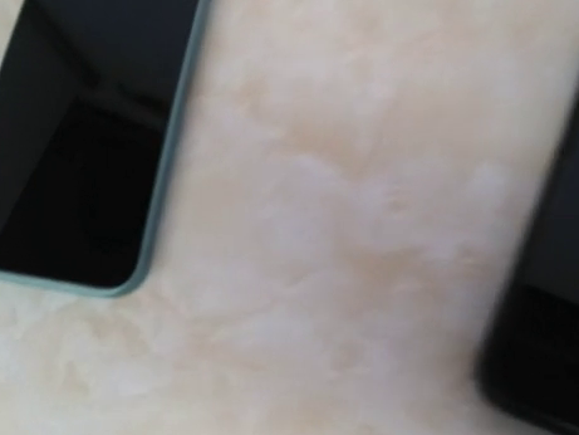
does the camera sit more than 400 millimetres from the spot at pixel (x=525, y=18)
no
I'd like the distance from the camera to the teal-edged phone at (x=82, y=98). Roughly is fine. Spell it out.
two hundred thirteen millimetres
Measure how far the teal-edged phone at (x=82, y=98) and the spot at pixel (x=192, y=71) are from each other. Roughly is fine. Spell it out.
thirty-nine millimetres
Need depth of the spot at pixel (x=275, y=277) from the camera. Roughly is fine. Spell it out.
two hundred millimetres
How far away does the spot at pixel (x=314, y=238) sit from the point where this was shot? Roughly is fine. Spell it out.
two hundred two millimetres
